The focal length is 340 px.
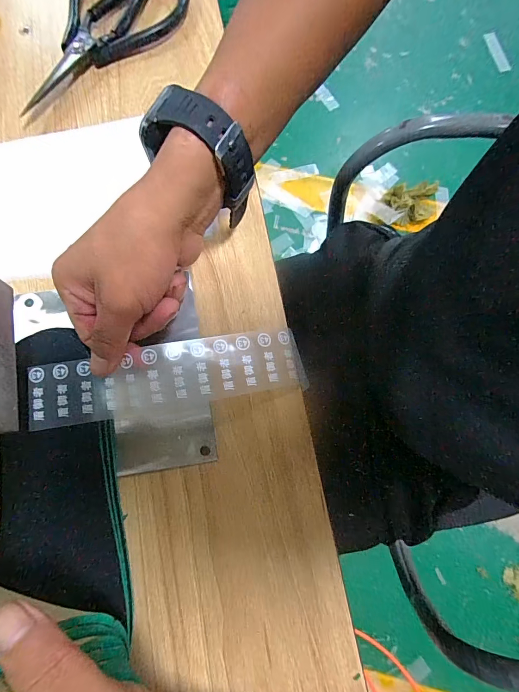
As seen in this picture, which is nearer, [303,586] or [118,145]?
[303,586]

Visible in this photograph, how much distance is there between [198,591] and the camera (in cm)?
20.8

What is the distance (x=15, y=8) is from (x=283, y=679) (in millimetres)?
582

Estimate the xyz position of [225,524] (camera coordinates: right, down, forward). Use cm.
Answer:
(-2.4, 12.2, 22.1)

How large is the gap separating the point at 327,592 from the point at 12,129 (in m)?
0.432

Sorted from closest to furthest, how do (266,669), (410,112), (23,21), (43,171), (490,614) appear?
(266,669) → (43,171) → (23,21) → (490,614) → (410,112)

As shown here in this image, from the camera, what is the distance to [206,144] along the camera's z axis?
0.186m

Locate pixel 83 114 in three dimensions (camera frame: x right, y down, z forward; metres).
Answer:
(-0.150, -0.193, 0.295)

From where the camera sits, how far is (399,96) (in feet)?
4.276

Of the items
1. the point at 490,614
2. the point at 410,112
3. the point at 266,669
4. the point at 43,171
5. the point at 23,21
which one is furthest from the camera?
the point at 410,112

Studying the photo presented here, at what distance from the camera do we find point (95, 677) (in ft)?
0.358

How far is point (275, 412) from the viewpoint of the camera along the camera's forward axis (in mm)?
242

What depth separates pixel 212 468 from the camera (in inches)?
8.99

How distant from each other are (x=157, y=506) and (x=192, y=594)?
6.0 centimetres

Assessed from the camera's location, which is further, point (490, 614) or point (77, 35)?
point (490, 614)

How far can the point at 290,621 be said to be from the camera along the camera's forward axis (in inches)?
8.23

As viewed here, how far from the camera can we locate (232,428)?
23.6cm

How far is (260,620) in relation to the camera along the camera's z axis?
20.8 centimetres

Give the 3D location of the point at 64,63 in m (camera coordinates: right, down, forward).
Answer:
(-0.166, -0.235, 0.296)

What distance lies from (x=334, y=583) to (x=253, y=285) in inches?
8.46

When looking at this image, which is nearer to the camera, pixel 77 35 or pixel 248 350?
pixel 248 350

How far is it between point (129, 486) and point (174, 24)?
392 mm
